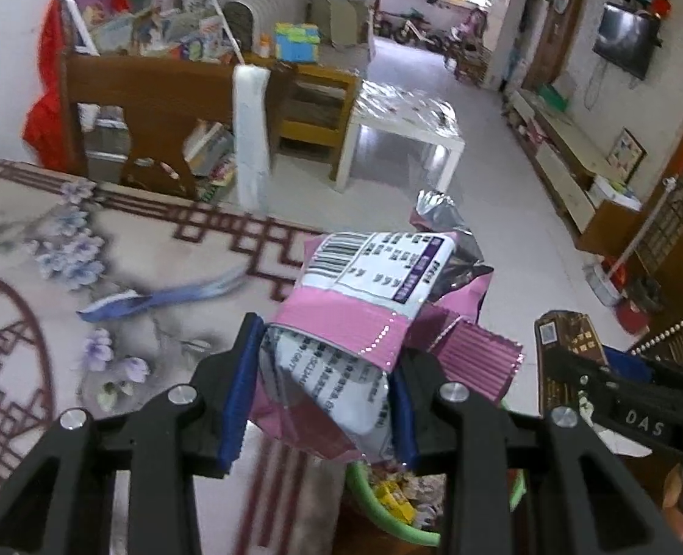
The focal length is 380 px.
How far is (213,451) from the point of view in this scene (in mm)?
65

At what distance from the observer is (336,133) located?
181.7cm

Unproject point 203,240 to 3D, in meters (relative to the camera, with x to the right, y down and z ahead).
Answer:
(-0.182, -0.046, 0.472)

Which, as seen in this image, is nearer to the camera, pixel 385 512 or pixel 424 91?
pixel 385 512

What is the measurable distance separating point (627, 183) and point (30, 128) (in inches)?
120.22

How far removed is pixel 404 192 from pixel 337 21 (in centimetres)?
169.2

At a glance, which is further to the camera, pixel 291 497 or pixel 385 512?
pixel 385 512

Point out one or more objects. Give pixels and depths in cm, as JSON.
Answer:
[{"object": "tabletop", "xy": [19, 321], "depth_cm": 32.3}, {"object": "blue strip", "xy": [165, 297], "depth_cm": 40.2}, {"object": "wooden chair", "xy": [153, 114], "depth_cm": 48.2}, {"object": "white side table", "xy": [403, 126], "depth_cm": 160.4}]

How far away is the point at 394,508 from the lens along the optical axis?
45.3 cm

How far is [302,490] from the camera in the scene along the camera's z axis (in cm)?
29.6

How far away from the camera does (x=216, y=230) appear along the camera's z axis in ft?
1.600

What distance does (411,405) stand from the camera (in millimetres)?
78

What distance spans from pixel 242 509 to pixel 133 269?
31.0 cm

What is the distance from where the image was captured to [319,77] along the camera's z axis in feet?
5.137

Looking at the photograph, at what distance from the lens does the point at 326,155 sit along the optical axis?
2122mm

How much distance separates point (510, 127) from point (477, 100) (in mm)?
680

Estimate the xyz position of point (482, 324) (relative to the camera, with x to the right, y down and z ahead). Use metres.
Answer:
(0.579, 0.202, 1.468)

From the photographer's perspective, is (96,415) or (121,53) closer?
(96,415)
